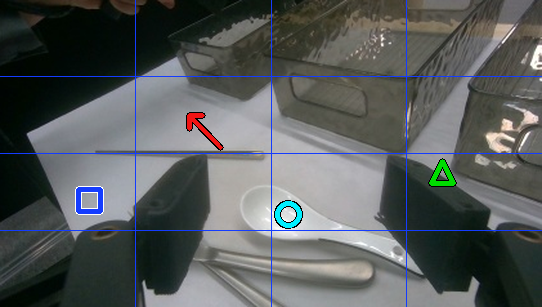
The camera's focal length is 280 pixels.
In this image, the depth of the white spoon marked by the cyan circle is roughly 21.5 cm.
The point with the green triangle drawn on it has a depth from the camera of 22.6 cm.
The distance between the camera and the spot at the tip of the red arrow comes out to 38.6 cm.
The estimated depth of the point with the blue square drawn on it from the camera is 30.0 cm.
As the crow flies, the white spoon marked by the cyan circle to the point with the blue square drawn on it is 22.6 cm.
